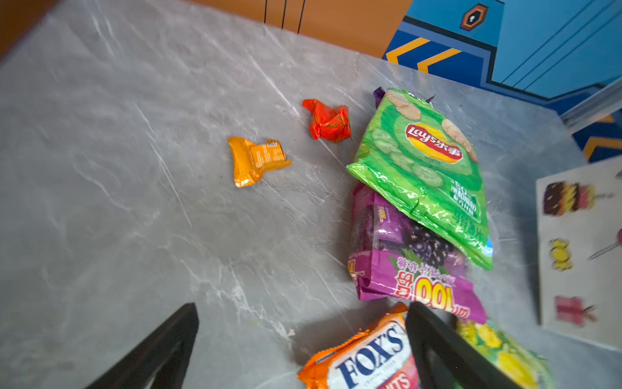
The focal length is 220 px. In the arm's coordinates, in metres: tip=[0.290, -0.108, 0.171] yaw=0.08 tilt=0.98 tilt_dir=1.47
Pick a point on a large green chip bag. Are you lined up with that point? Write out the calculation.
Large green chip bag: pixel (415, 159)
Spot straight below the gripper: (262, 316)
Gap right in the picture ~ 0.158 m
Gap up in the picture ~ 0.151 m
Picture right, in the arm's axes = (cos(yaw), sin(yaw)) = (cos(0.08), sin(0.08)) = (0.997, 0.080)
Picture up, in the arm's axes = (-sin(yaw), cos(yaw)) = (-0.080, 0.997)
Move = gap right * picture right + gap up * picture up = 0.158 * (0.997, 0.080) + 0.151 * (-0.080, 0.997) = (0.145, 0.163) m
Goal = tip + move = (0.290, -0.108) + (0.145, 0.163) = (0.435, 0.055) m
Length of the move = sqrt(0.145**2 + 0.163**2) = 0.218 m
Lined up (within 0.02 m)? 0.218 >= 0.02, so no
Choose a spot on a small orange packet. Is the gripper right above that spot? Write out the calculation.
Small orange packet: pixel (256, 158)
Spot straight below the gripper: (262, 316)
Gap right in the picture ~ -0.024 m
Gap up in the picture ~ 0.173 m
Picture right, in the arm's axes = (cos(yaw), sin(yaw)) = (cos(0.08), sin(0.08)) = (0.997, 0.080)
Picture up, in the arm's axes = (-sin(yaw), cos(yaw)) = (-0.080, 0.997)
Move = gap right * picture right + gap up * picture up = -0.024 * (0.997, 0.080) + 0.173 * (-0.080, 0.997) = (-0.038, 0.171) m
Goal = tip + move = (0.290, -0.108) + (-0.038, 0.171) = (0.252, 0.063) m
Length of the move = sqrt((-0.038)**2 + 0.171**2) = 0.175 m
Lined up (within 0.02 m)? 0.175 >= 0.02, so no
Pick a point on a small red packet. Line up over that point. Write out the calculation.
Small red packet: pixel (329, 126)
Spot straight below the gripper: (262, 316)
Gap right in the picture ~ 0.077 m
Gap up in the picture ~ 0.233 m
Picture right, in the arm's axes = (cos(yaw), sin(yaw)) = (cos(0.08), sin(0.08)) = (0.997, 0.080)
Picture up, in the arm's axes = (-sin(yaw), cos(yaw)) = (-0.080, 0.997)
Move = gap right * picture right + gap up * picture up = 0.077 * (0.997, 0.080) + 0.233 * (-0.080, 0.997) = (0.058, 0.238) m
Goal = tip + move = (0.290, -0.108) + (0.058, 0.238) = (0.348, 0.130) m
Length of the move = sqrt(0.058**2 + 0.238**2) = 0.245 m
Lined up before moving (within 0.02 m)? 0.245 >= 0.02, so no
